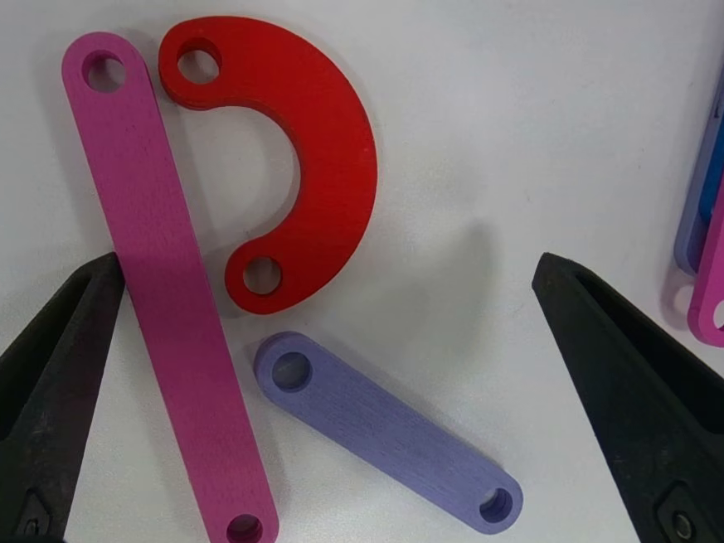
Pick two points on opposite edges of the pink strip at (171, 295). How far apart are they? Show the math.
Actual size ~ 1.7 cm
Endpoints: (134, 307), (208, 285)
Apparent size = sqrt((208 - 134)**2 + (307 - 285)**2) = 77 px
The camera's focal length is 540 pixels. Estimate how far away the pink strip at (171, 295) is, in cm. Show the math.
Depth = focal length * actual size / apparent size = 540 * 1.7 / 77 = 11.9 cm
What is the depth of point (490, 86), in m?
0.140
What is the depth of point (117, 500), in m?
0.132
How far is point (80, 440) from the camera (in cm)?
9.4
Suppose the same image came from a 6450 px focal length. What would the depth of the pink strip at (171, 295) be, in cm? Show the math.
Depth = focal length * actual size / apparent size = 6450 * 1.7 / 77 = 142.4 cm
